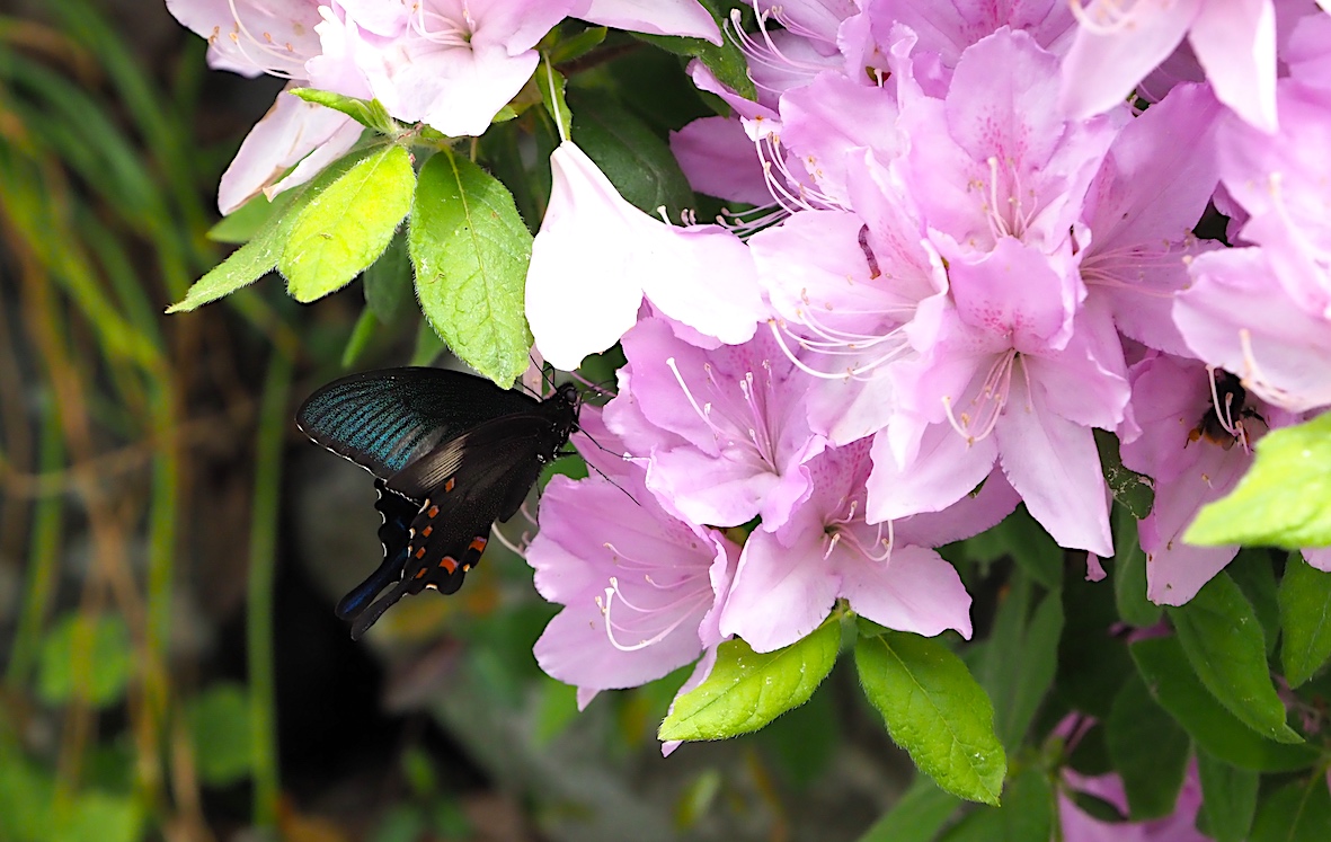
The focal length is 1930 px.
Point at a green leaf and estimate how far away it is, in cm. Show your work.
Position in the image: (471, 265)
Endpoints: (445, 150), (500, 384)
Size in the image = √((500 − 445)² + (384 − 150)²) = 240 px
Real size ≈ 4.7 cm
Distance from the camera = focal length × real size ÷ size in the image = 1930 × 4.7 ÷ 240 = 37.8 cm
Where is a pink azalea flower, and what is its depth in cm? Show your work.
Position in the image: (851, 561)
Endpoints: (730, 588), (1016, 503)
Size in the image = √((1016 − 730)² + (588 − 503)²) = 298 px
Real size ≈ 5.9 cm
Distance from the camera = focal length × real size ÷ size in the image = 1930 × 5.9 ÷ 298 = 38.2 cm
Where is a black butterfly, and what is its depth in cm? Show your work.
Position in the image: (434, 467)
Endpoints: (338, 613), (493, 384)
Size in the image = √((493 − 338)² + (613 − 384)²) = 277 px
Real size ≈ 5.9 cm
Distance from the camera = focal length × real size ÷ size in the image = 1930 × 5.9 ÷ 277 = 41.1 cm
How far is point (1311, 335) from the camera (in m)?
0.323
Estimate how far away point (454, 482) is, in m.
0.407
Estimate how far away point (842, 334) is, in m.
0.372
